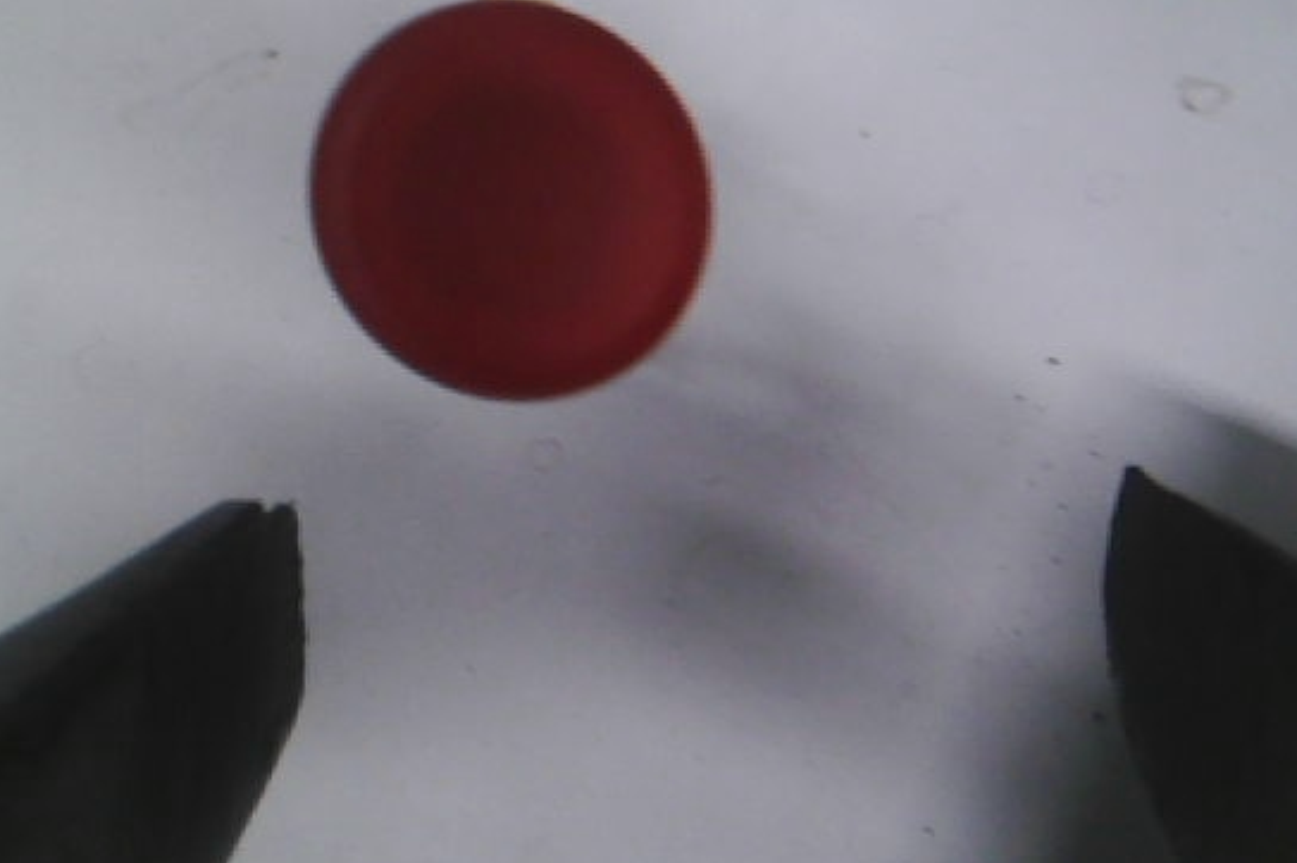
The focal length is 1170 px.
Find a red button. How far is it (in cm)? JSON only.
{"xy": [511, 199], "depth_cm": 10.9}
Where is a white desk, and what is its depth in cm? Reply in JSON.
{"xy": [1016, 75], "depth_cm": 19.3}
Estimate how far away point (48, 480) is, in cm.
17.8
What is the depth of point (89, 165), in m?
0.174
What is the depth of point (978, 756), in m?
0.204
